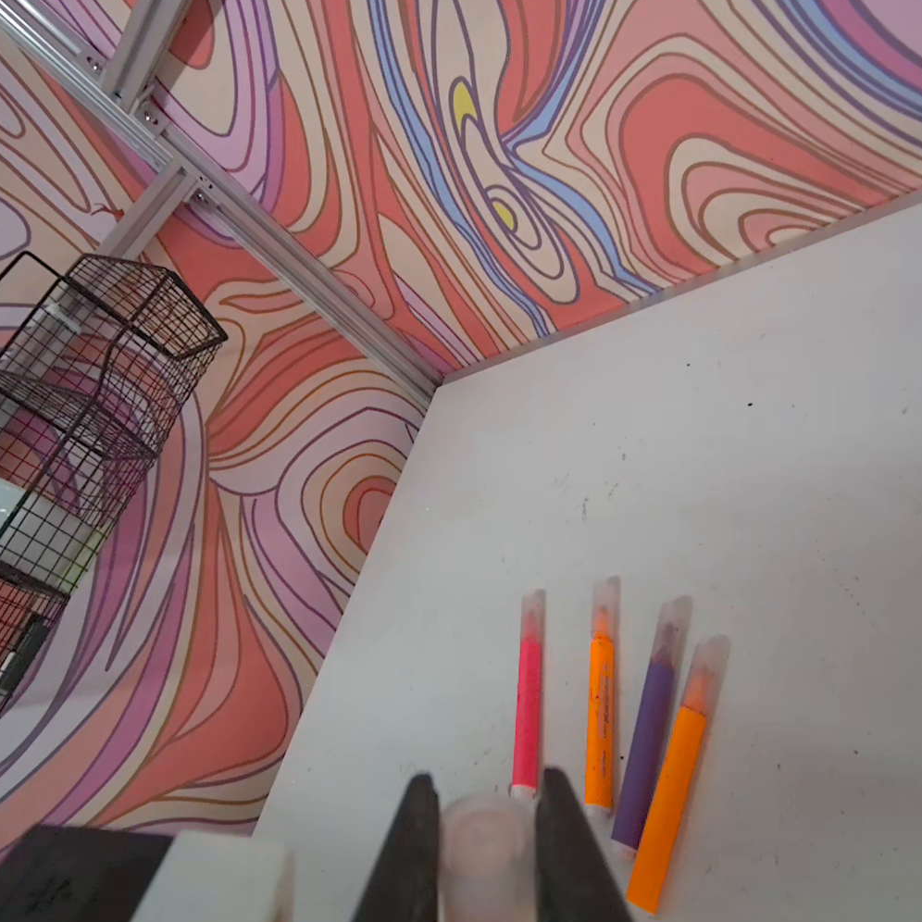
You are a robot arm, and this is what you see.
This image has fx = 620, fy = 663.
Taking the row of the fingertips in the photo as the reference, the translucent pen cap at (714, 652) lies above it.
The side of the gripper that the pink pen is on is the right.
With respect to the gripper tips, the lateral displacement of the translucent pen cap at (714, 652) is 0.14 m to the right.
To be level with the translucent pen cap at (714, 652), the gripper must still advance 0.21 m.
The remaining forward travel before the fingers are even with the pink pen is 0.24 m.
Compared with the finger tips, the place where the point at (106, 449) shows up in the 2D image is higher.
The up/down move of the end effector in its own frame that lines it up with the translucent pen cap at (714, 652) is 0.17 m down.
